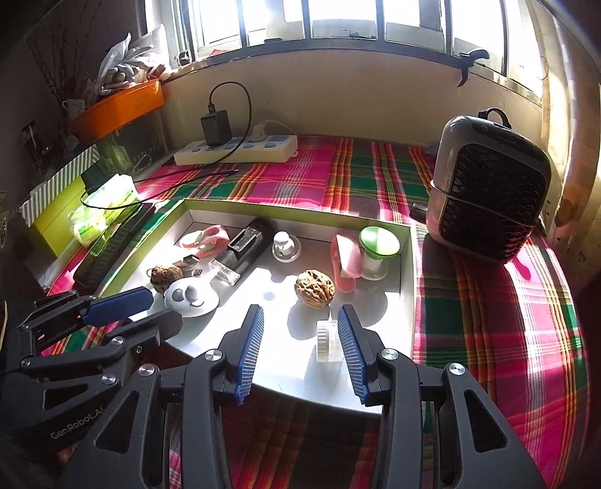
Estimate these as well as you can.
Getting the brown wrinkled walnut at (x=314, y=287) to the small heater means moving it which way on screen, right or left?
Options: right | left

right

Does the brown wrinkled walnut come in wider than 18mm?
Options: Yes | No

Yes

